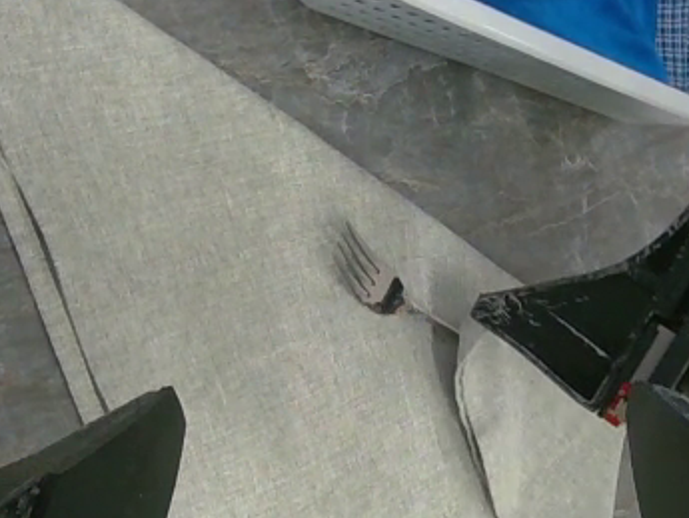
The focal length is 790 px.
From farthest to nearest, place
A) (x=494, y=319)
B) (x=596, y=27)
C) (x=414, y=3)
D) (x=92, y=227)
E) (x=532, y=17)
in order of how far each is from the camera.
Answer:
(x=596, y=27), (x=532, y=17), (x=494, y=319), (x=92, y=227), (x=414, y=3)

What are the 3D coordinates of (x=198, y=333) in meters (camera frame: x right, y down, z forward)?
(-0.065, 0.034, 0.360)

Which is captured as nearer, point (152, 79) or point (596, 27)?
point (152, 79)

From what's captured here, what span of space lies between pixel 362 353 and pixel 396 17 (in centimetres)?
16.8

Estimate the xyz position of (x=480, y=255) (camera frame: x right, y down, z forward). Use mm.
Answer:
(79, -2, 452)

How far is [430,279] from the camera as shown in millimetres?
432

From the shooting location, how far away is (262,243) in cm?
38.3

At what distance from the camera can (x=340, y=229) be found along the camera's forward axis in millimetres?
406

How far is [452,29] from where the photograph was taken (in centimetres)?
38.1

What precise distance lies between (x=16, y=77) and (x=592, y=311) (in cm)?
26.0

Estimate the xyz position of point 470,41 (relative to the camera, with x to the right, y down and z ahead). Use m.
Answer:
(0.064, -0.110, 0.399)

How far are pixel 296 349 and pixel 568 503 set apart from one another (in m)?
0.215

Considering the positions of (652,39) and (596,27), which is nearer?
(596,27)

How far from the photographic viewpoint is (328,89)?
0.417 m

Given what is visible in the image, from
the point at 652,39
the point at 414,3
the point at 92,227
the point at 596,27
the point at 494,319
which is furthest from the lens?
the point at 652,39

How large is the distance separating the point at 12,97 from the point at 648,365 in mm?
282

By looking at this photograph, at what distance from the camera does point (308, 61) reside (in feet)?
1.356

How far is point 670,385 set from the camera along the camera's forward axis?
30.8 cm

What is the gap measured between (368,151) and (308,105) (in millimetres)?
41

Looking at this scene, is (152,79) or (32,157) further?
(152,79)

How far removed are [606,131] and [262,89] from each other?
264mm

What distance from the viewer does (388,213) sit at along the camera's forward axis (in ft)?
1.381

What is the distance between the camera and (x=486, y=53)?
1.373 ft
